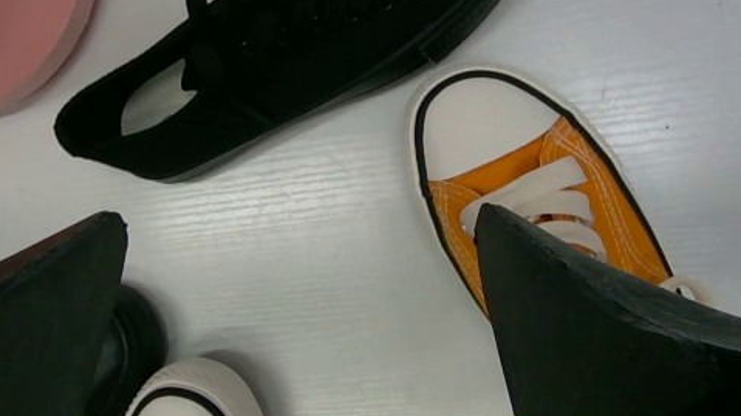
If the black shoe located at [367, 0] were pushed toward the right edge of the photo, would it get horizontally farther from the orange shoe located at [497, 143]? no
With x increasing to the right across the image, is the x-coordinate of the orange shoe located at [497, 143] greater than that of the black shoe located at [367, 0]? yes
